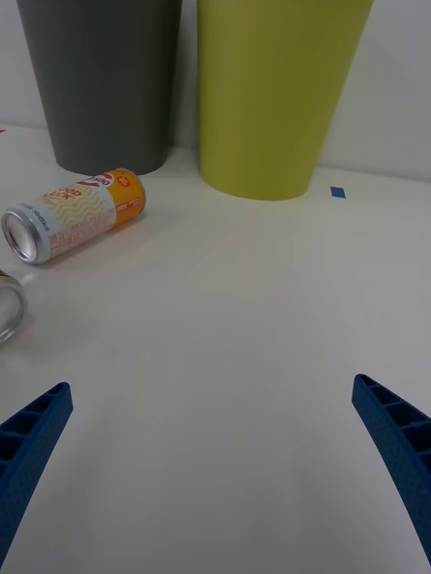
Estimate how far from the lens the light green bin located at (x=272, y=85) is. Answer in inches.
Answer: Approx. 15.6 inches.
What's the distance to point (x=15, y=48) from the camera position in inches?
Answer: Approx. 22.2 inches.
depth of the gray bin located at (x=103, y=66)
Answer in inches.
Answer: Approx. 16.3 inches.
